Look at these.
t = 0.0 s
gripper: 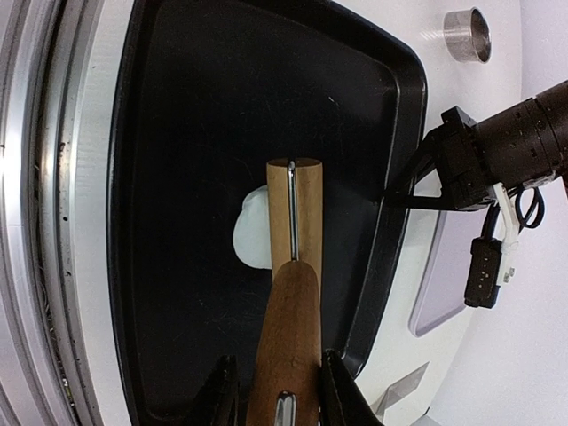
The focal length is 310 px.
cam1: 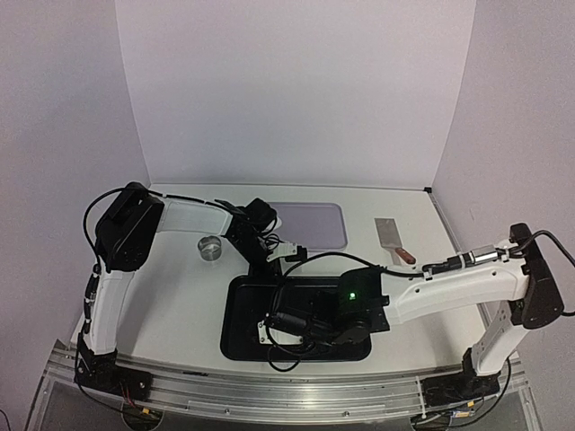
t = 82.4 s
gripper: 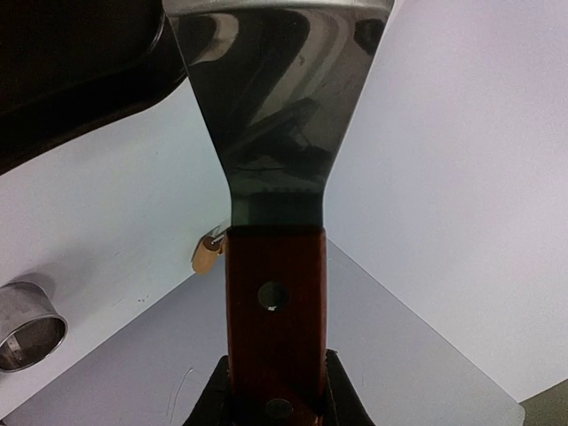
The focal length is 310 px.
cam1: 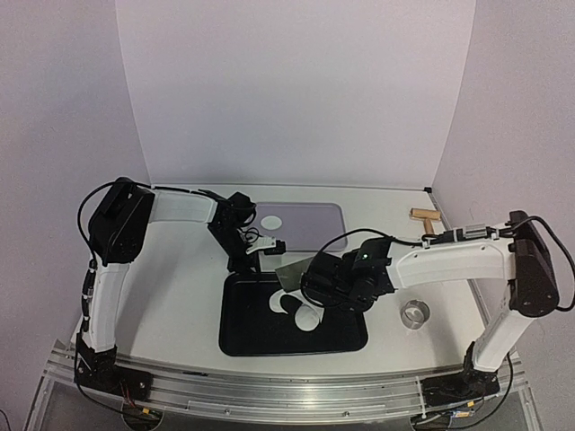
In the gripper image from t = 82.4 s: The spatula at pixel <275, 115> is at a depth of 6cm.
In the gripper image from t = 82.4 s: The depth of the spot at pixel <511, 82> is 36cm.
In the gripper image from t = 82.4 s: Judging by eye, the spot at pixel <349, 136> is 58cm from the camera.
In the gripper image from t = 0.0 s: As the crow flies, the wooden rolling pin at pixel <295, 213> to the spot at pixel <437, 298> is 36cm.
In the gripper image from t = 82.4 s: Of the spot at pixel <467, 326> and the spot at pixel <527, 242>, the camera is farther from the spot at pixel <467, 326>.
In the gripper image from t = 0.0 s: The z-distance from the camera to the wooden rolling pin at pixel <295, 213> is 15cm.
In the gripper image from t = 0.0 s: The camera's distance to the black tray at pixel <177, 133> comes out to 16cm.
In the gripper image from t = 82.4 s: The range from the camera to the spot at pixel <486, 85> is 39cm.
